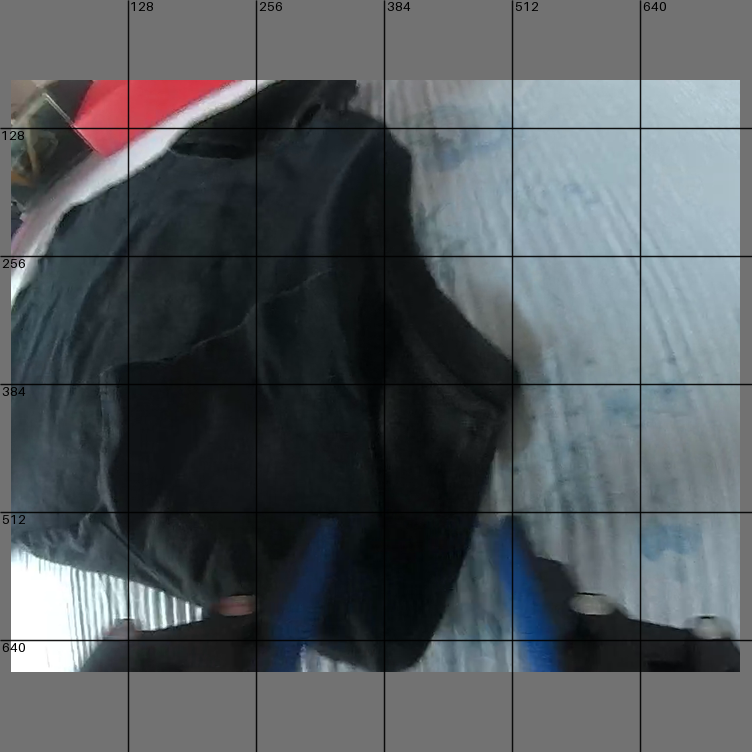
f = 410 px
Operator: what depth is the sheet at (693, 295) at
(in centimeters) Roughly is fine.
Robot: Approx. 14 centimetres
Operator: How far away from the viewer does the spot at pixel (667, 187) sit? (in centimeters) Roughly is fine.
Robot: Approx. 17 centimetres
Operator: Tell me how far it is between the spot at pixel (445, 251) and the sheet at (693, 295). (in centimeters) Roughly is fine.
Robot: Approx. 12 centimetres
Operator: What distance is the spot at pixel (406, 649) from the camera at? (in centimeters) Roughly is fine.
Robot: Approx. 11 centimetres
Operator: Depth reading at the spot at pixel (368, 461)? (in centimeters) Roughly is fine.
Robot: Approx. 14 centimetres
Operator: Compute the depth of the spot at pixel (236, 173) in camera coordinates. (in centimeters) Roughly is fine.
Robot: Approx. 25 centimetres
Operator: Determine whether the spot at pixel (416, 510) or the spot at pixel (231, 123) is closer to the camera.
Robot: The spot at pixel (416, 510)
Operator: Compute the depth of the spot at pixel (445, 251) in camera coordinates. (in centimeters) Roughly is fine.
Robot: Approx. 19 centimetres
